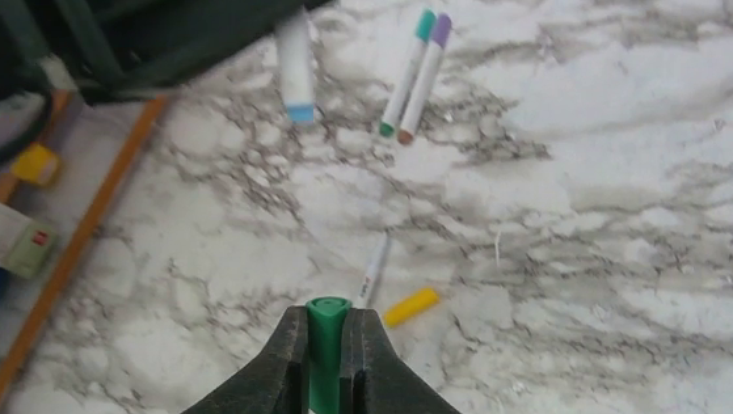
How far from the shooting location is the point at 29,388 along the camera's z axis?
0.521m

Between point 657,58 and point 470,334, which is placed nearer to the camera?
point 470,334

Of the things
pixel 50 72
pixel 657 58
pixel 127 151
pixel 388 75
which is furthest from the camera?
pixel 127 151

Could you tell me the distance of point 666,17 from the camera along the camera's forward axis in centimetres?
41.9

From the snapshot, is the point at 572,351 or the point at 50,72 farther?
the point at 572,351

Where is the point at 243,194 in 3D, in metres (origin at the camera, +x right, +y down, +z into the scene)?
(-0.112, -0.011, 0.514)

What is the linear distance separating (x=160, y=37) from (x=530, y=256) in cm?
27.0

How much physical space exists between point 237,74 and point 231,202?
15.2cm

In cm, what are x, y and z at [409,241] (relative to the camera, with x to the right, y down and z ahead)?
(3.2, 2.6, 42.4)

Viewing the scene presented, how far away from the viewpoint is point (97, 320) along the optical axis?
524 mm

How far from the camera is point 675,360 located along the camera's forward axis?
318 millimetres

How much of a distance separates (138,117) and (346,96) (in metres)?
0.251

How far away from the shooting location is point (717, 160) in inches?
14.14

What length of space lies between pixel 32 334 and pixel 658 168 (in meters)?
0.554

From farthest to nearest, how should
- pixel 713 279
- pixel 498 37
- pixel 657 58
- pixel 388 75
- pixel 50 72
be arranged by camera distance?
pixel 388 75 > pixel 498 37 > pixel 657 58 > pixel 713 279 > pixel 50 72

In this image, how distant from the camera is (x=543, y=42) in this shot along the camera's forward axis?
0.453 metres

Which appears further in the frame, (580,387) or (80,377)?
(80,377)

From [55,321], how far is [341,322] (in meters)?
0.522

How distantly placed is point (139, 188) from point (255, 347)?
0.787ft

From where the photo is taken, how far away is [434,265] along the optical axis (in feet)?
1.332

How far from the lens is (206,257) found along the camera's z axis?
50.0 centimetres

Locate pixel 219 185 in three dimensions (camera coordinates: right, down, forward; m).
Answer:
(-0.138, -0.019, 0.533)

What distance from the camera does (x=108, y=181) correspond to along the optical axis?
573 mm
